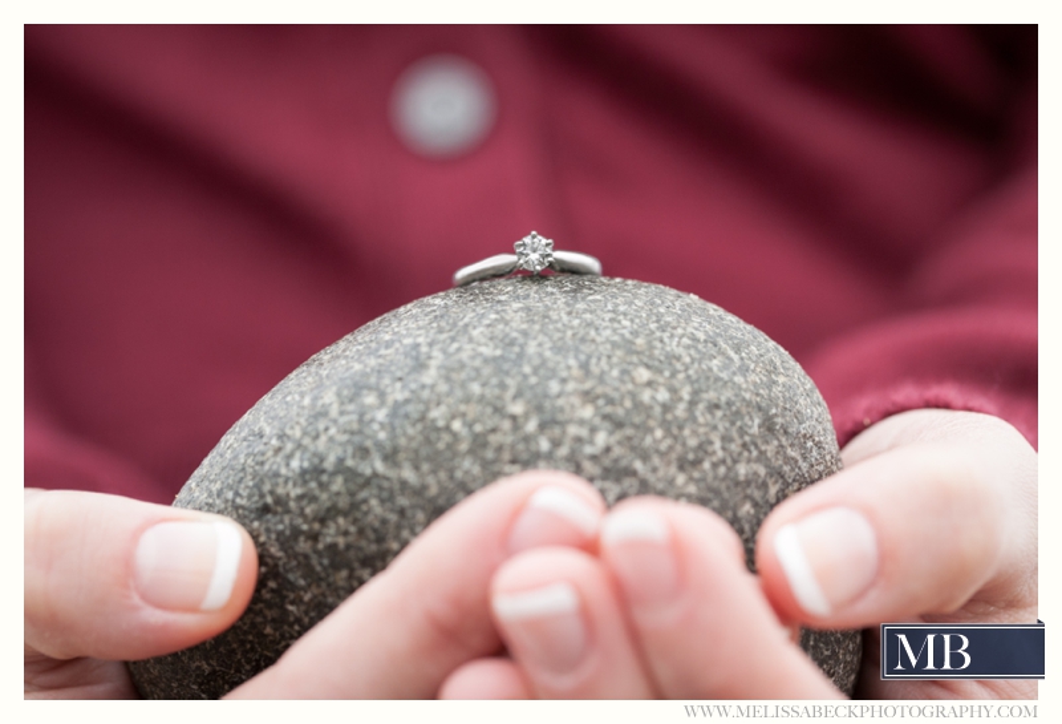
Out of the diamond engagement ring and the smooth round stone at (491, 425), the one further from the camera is the diamond engagement ring.
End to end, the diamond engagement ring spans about 0.021 m.
